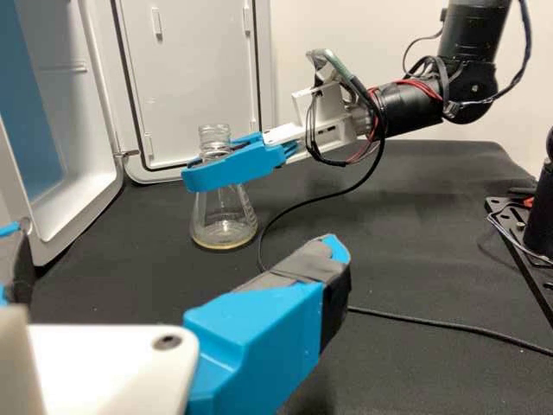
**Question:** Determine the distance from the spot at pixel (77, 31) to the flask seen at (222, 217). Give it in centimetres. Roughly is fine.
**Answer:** That's roughly 34 centimetres.

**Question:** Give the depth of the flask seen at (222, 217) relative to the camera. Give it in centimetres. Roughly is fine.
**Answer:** It's 40 centimetres away.

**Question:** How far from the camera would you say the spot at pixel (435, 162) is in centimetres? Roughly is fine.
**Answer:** Approximately 67 centimetres.

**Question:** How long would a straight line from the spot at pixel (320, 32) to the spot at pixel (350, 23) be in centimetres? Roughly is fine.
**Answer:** roughly 6 centimetres

